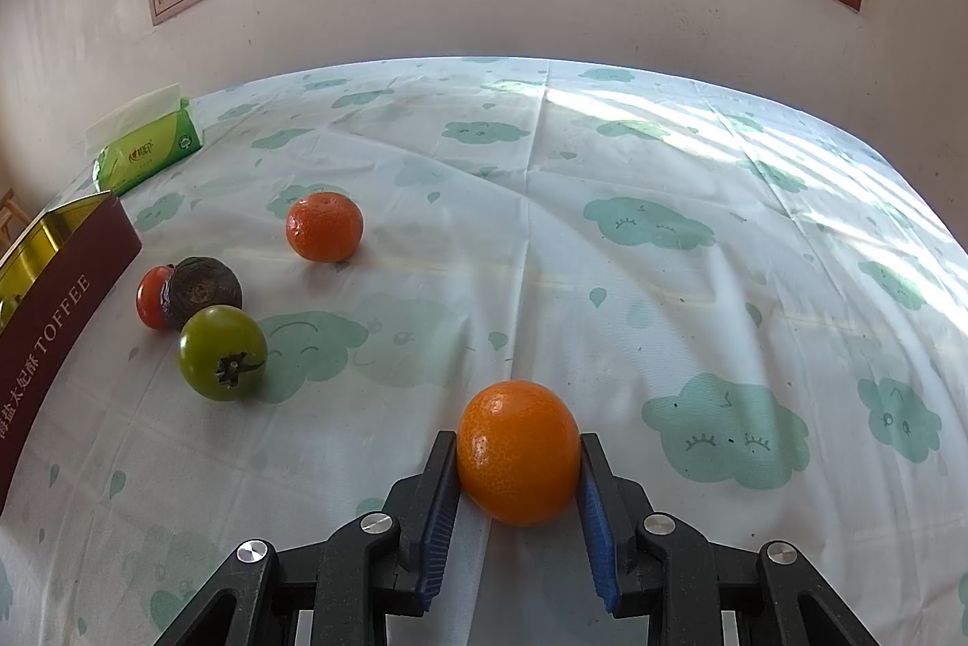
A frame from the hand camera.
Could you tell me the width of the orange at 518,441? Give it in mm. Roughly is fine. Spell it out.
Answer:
thirty-two millimetres
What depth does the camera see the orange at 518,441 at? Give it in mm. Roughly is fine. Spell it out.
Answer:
one hundred one millimetres
